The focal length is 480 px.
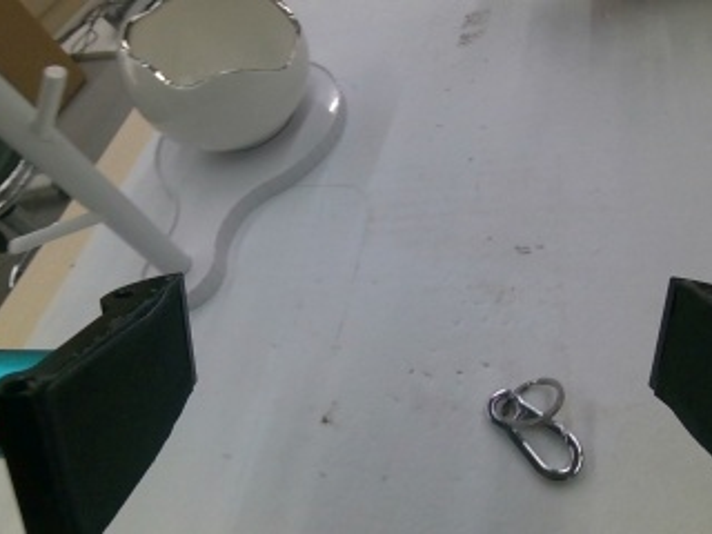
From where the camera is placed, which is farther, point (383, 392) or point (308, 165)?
point (308, 165)

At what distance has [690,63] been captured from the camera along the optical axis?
0.320 meters

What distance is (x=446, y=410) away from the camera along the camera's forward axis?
0.239m

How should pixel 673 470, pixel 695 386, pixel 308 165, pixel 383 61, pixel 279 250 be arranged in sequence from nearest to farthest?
pixel 695 386 < pixel 673 470 < pixel 279 250 < pixel 308 165 < pixel 383 61

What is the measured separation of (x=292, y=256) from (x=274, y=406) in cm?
10.2

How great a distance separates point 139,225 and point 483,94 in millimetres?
260

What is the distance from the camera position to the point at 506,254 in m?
0.279

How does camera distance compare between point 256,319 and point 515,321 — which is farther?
point 256,319

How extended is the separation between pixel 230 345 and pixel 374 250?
108 millimetres

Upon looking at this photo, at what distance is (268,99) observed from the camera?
33.2 centimetres

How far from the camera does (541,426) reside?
0.728 feet

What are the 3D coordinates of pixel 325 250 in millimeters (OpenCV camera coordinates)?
(-20, -11, 322)

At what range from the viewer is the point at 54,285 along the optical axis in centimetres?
40.3

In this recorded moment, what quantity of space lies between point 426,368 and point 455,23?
324 mm

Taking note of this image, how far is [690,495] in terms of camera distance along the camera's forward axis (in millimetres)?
190

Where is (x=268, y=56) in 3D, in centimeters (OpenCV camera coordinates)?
(-7.0, -16.8, 38.7)

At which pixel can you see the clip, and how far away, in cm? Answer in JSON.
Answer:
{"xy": [537, 423], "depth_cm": 22.3}

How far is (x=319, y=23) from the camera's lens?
1.626 feet
